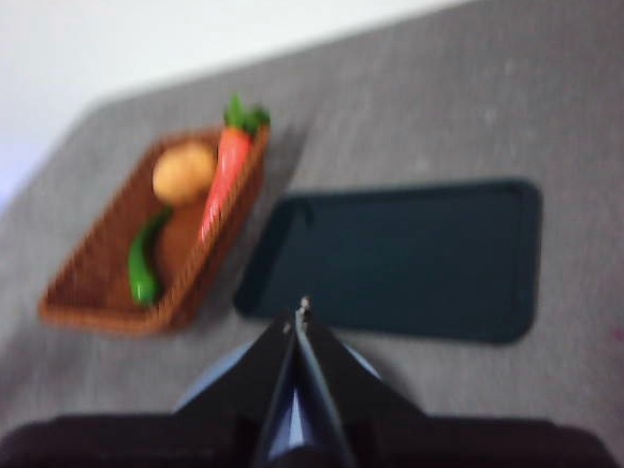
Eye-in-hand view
**Does the blue plate at pixel (212, 384) lie closer than 1 inch to the tips of the claw? Return JSON.**
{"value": false}

